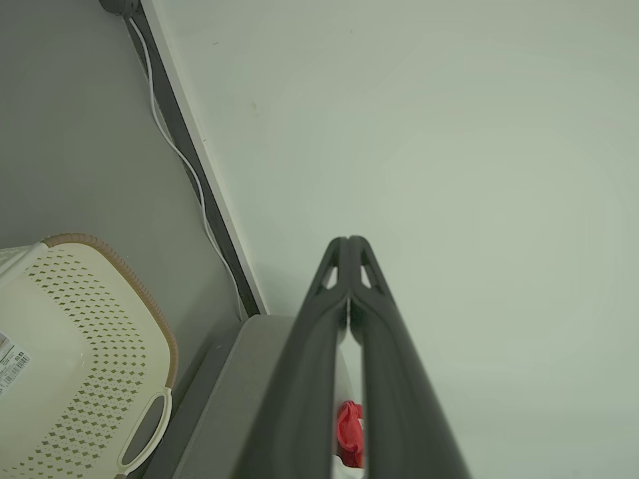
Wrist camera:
(1) please estimate depth for the spot at (552, 401)
Solution: 25.5 inches or so.
(2) Estimate how far from the lens the spot at (133, 312) is.
Solution: 15.1 inches, roughly.
(3) i need the depth for the spot at (261, 229)
Solution: 24.0 inches from the camera.
(4) distance from camera to the spot at (112, 176)?
Solution: Maybe 17.0 inches.
(5) The spot at (144, 314) is how far from the camera?
Solution: I'd say 15.4 inches.
